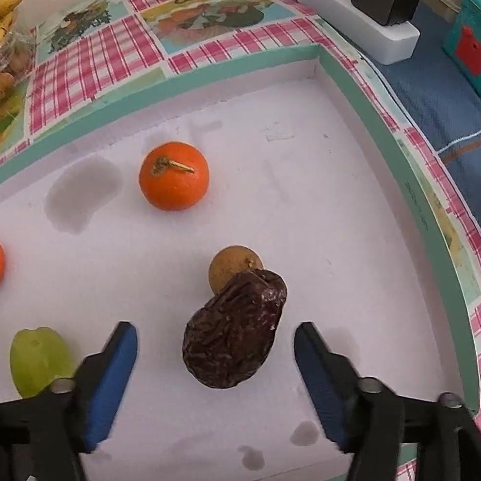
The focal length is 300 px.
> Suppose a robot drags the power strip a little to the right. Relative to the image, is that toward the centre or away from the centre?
away from the centre
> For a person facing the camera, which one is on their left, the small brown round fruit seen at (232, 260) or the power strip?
the power strip
